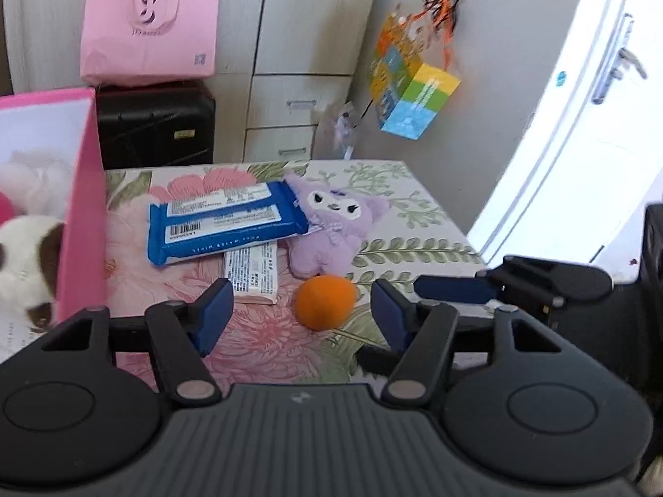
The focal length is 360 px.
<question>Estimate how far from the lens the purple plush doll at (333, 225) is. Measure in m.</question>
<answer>Relative to the camera, the purple plush doll at (333, 225) sits at a depth of 0.302 meters.</answer>
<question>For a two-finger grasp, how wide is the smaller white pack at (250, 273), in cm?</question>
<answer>The width across the smaller white pack at (250, 273) works out to 4.1 centimeters.</answer>
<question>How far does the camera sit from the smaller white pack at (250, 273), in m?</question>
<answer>The smaller white pack at (250, 273) has a depth from the camera of 0.261 meters.</answer>
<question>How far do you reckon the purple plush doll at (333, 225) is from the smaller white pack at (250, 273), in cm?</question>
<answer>Measured point to point, the purple plush doll at (333, 225) and the smaller white pack at (250, 273) are 8.4 centimeters apart.</answer>
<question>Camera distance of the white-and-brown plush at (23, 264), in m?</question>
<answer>The camera sees the white-and-brown plush at (23, 264) at a depth of 0.162 meters.</answer>
